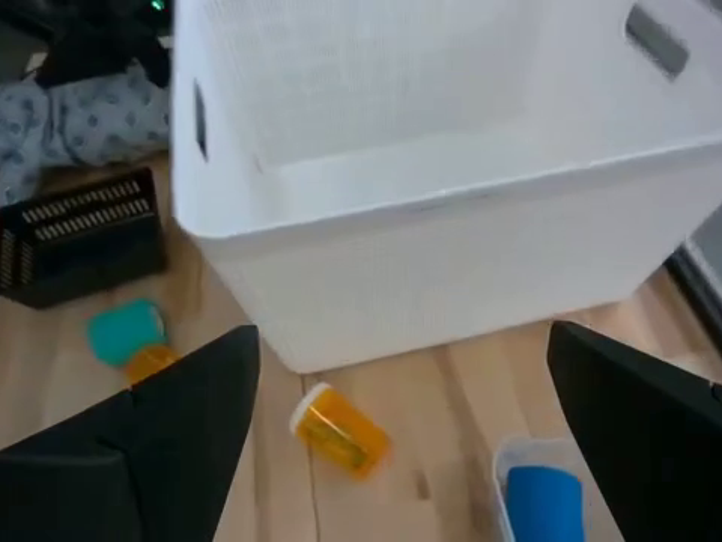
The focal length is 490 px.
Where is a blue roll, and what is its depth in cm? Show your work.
Location: (545, 491)
Edges: (506, 504), (581, 504)
Span in pixels = 581 − 506 = 75 px
Actual span ≈ 5.0 cm
Distance = focal length × actual span / span in pixels = 490 × 5.0 / 75 = 32.7 cm
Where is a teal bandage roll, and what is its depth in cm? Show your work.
Location: (127, 328)
Edges: (92, 349), (159, 316)
Span in pixels = √((159 − 92)² + (349 − 316)²) = 75 px
Actual span ≈ 6.2 cm
Distance = focal length × actual span / span in pixels = 490 × 6.2 / 75 = 40.5 cm
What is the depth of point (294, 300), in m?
0.308
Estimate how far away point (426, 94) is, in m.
0.531
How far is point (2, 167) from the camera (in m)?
0.524
